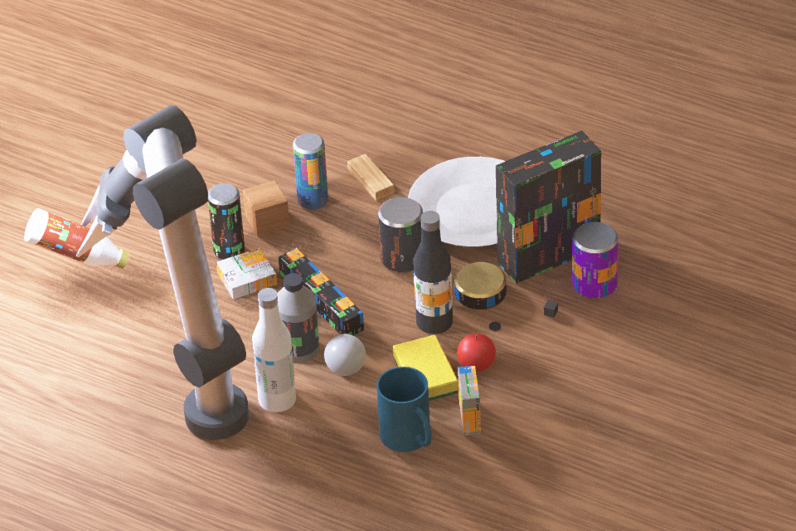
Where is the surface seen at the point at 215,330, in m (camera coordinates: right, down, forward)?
(-0.282, 0.100, 4.780)

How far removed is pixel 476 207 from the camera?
5262mm

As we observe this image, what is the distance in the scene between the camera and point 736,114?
541.9cm

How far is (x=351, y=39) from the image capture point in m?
5.608

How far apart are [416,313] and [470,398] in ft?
0.879

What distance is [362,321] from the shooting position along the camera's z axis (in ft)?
16.561

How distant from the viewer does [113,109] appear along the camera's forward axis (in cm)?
549.2

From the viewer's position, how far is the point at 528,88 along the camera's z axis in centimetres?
549.0

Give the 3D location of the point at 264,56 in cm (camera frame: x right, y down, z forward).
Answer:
(-23.9, -37.5, 558.2)

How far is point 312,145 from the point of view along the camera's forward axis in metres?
5.197

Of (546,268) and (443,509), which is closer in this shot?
(443,509)

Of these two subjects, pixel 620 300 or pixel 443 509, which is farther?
pixel 620 300

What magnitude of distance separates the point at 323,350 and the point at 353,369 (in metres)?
0.095

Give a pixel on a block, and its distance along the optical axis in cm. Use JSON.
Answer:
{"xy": [371, 177], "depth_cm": 530.4}

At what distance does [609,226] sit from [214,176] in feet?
2.388

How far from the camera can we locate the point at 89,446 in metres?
4.897

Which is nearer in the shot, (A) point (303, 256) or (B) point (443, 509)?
(B) point (443, 509)

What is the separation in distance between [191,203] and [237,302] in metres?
0.504
